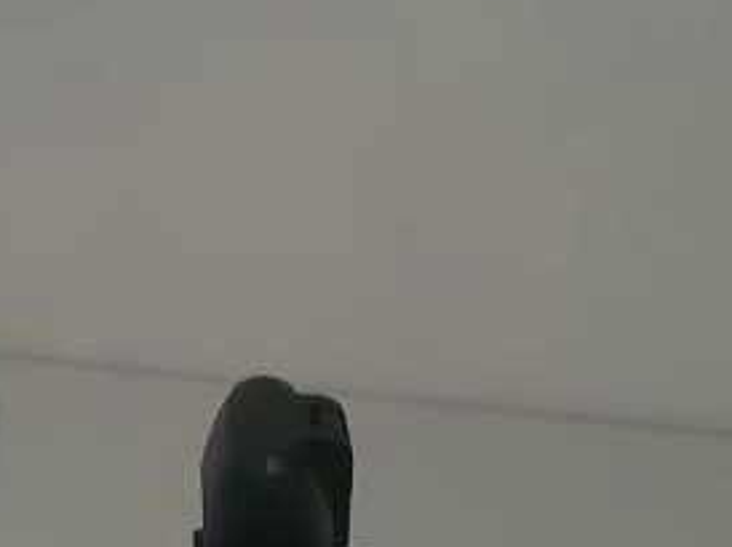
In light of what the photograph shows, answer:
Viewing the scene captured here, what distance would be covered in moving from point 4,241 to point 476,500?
31.7 cm

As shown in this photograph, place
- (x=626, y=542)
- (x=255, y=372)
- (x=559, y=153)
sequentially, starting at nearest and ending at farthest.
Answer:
(x=626, y=542) < (x=559, y=153) < (x=255, y=372)

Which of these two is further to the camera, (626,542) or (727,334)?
(727,334)

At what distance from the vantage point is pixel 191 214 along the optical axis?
1.970 feet

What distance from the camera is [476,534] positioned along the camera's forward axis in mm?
493

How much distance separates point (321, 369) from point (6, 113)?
0.773 ft

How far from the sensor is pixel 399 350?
62.6 cm

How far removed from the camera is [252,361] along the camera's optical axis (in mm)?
634

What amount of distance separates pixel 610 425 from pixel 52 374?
0.321 m

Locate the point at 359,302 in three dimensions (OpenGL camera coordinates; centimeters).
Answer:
(-0.5, -1.8, -61.5)

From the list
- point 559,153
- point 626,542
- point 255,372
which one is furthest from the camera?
point 255,372

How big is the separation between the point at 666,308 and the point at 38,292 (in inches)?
14.36

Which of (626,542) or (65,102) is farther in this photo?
(65,102)

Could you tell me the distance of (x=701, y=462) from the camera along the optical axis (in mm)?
581

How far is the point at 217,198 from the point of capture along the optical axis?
23.45 inches

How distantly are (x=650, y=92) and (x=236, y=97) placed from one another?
0.211m

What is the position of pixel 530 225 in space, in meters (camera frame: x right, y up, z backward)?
(0.087, 0.025, -0.590)

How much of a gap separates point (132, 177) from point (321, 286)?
125 mm

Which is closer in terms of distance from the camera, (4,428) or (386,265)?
(4,428)

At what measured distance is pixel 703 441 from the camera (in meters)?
0.601

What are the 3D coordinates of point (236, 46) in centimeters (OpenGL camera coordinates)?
(-6.9, 11.8, -56.1)

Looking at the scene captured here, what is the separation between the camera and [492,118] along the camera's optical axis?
0.568 meters

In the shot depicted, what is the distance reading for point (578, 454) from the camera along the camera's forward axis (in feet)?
1.888
